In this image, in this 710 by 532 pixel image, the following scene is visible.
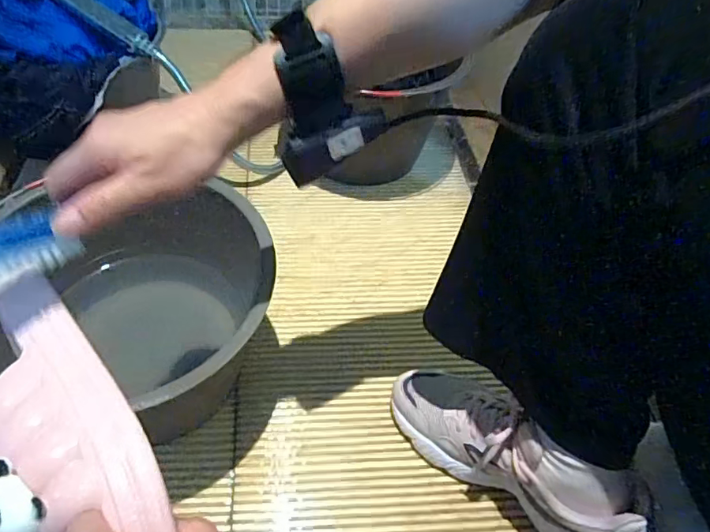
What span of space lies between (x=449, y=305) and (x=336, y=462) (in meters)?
0.208

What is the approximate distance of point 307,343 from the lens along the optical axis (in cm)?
58.5

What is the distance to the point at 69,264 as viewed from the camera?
272 mm

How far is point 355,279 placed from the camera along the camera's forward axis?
2.149 ft

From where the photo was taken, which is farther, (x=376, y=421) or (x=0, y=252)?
(x=376, y=421)

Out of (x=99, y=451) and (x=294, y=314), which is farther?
(x=294, y=314)

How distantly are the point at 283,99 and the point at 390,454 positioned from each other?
37.7 cm

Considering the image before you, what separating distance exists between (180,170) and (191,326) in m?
0.323

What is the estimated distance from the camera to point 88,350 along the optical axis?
26.8 centimetres

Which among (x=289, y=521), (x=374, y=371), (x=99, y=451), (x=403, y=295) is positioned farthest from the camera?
(x=403, y=295)

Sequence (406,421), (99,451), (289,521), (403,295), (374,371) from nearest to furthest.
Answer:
(99,451) → (289,521) → (406,421) → (374,371) → (403,295)

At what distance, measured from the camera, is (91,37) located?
0.608 m

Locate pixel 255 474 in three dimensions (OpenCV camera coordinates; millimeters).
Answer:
(-99, 208, 491)

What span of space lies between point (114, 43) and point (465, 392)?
23.13 inches

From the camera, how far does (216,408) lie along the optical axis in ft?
1.702

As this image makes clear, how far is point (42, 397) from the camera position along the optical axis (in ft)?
0.805

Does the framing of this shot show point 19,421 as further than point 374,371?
No

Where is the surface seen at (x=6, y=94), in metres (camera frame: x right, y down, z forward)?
(-0.396, -0.196, 0.537)

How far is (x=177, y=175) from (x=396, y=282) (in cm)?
41.7

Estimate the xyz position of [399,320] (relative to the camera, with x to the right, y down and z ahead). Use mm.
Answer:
(53, 66, 621)

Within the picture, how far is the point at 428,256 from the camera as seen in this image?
0.687m

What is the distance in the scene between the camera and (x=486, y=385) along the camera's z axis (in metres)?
0.517

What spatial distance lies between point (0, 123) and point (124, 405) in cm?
48.4
